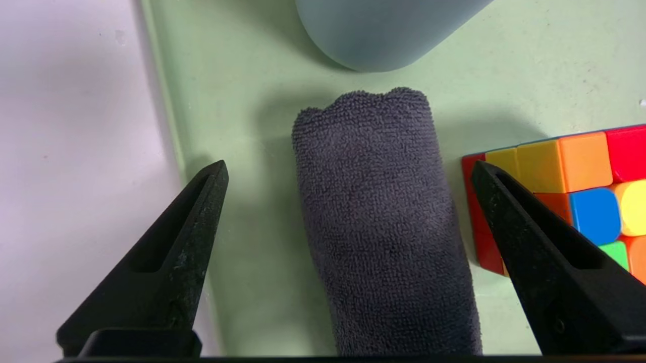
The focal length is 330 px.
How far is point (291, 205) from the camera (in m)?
0.15
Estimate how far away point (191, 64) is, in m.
0.14
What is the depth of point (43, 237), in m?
0.13
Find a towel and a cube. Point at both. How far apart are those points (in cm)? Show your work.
Towel: at (378, 227), depth ≈ 10.2 cm
Cube: at (581, 196), depth ≈ 10.7 cm
Difference in the image plane ≈ 6.9 cm
Depth difference = 10.7 − 10.2 = 0.5 cm
Total distance = √(difference in the image plane² + depth difference²) = √(6.9² + 0.5²) = 6.9 cm
